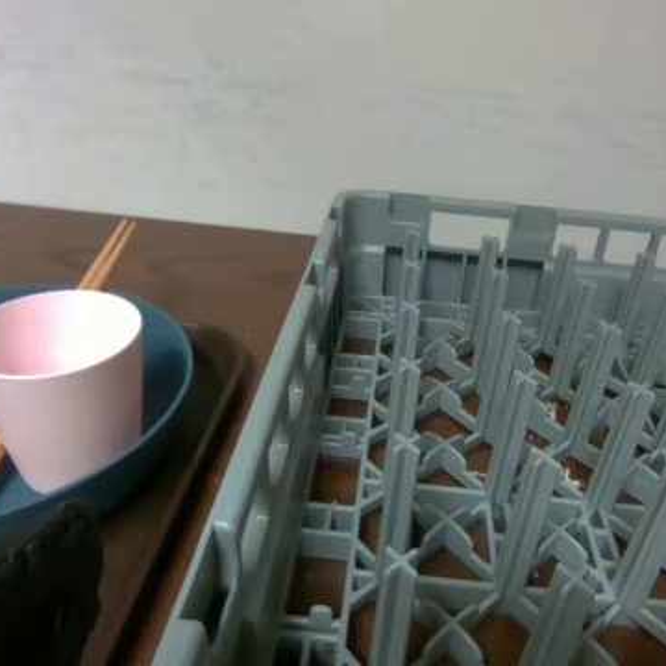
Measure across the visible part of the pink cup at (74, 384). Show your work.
Real span ≈ 9.1 cm
Edges: (28, 296), (114, 460)
Span in pixels = sqrt((114 - 28)^2 + (460 - 296)^2) = 185 px
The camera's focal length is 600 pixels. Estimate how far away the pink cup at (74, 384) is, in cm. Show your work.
Distance from the camera = focal length * real span / span in pixels = 600 * 9.1 / 185 = 29.5 cm
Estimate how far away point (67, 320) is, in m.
0.301
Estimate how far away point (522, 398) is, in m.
0.286
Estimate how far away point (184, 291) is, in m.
0.495
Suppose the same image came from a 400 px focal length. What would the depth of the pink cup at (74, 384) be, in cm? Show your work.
Distance from the camera = focal length * real span / span in pixels = 400 * 9.1 / 185 = 19.7 cm
